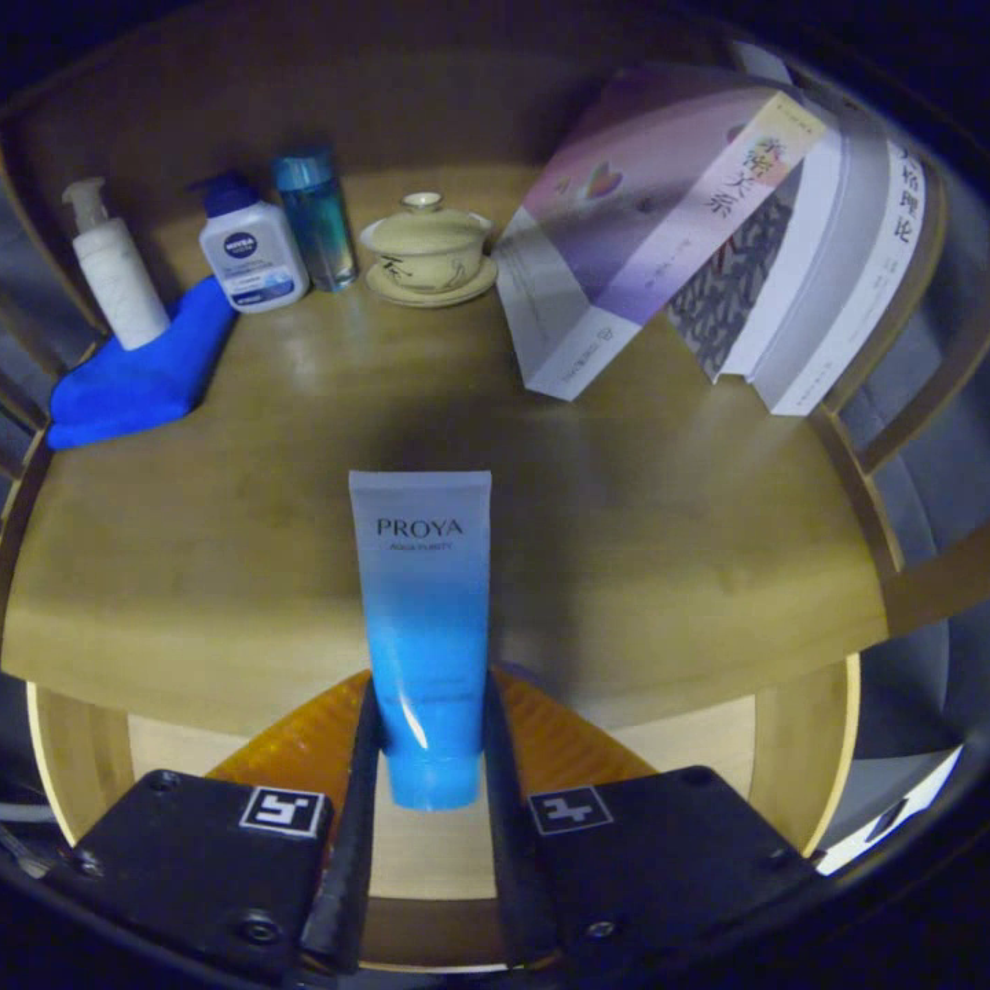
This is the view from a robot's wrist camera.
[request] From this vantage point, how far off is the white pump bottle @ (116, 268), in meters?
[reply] 0.205 meters
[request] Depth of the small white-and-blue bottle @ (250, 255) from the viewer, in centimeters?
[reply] 23.0 centimeters
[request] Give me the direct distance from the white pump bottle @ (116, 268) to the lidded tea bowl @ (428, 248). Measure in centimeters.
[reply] 22.7 centimeters
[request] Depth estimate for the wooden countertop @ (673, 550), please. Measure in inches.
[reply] 6.9 inches
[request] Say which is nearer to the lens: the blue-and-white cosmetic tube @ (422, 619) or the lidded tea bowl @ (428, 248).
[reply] the blue-and-white cosmetic tube
